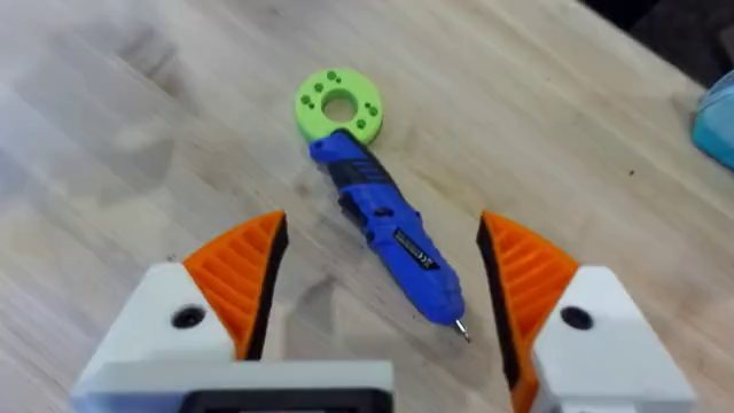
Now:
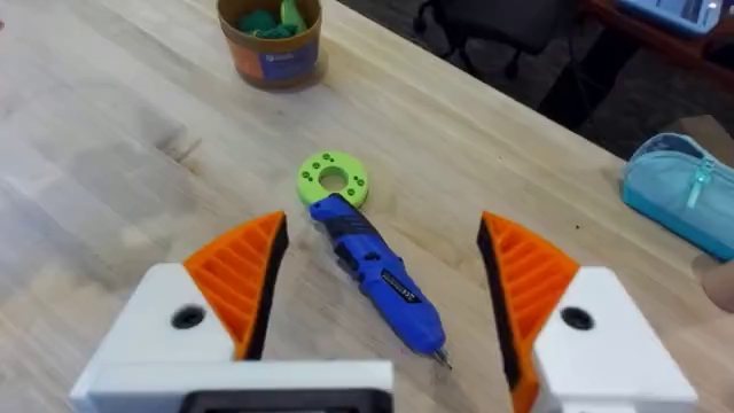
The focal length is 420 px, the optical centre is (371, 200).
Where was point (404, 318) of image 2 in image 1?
[418, 286]
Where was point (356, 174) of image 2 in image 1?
[367, 101]
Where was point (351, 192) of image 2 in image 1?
[361, 123]
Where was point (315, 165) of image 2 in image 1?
[318, 87]
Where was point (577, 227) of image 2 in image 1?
[631, 173]
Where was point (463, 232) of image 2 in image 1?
[494, 178]
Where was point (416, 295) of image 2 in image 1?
[435, 259]
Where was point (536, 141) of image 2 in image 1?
[595, 59]
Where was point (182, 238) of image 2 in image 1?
[159, 176]
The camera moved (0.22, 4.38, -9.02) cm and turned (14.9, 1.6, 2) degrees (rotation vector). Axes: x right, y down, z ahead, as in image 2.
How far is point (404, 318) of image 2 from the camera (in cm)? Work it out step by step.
In image 1: (418, 286)
Lens distortion: small
With the camera's turn undone = (418, 286) rotated by (-14.9, -1.6, -2) degrees = (415, 407)
Parallax in y = 407 - 318 = 89 px
Pixels from centre = 407 - 200 = 207 px
Depth = (focal length × move down - pixels from centre × move ahead) / parallax = (420 × 4.38 - 207 × (-9.02)) / 89 = (1839.6 - (-1867.14)) / 89 = 3706.74 / 89 = 41.6 cm
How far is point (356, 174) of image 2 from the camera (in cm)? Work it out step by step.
In image 1: (367, 101)
Lens distortion: small
With the camera's turn undone = (367, 101) rotated by (-14.9, -1.6, -2) degrees = (354, 212)
Parallax in y = 212 - 174 = 38 px
Pixels from centre = 212 - 200 = 12 px
Depth = (focal length × move down - pixels from centre × move ahead) / parallax = (420 × 4.38 - 12 × (-9.02)) / 38 = (1839.6 - (-108.24)) / 38 = 1947.84 / 38 = 51.3 cm
